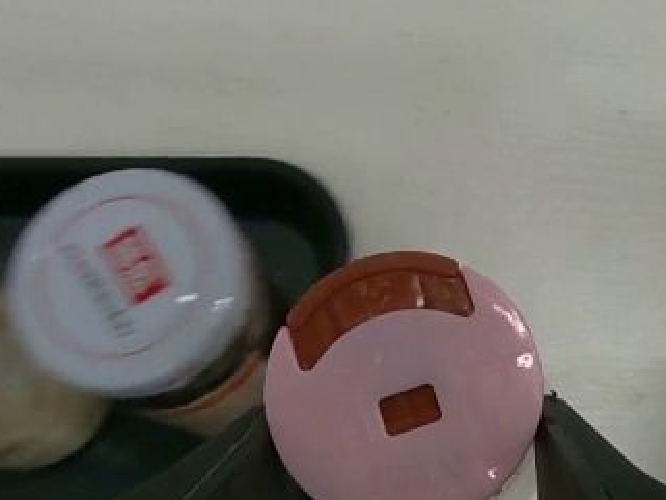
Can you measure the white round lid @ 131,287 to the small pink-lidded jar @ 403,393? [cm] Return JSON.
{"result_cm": 10.4}
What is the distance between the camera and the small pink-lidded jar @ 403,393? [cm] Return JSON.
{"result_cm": 13.2}
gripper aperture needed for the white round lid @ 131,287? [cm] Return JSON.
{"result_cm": 5.9}
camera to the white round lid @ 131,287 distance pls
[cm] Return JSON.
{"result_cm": 20.5}
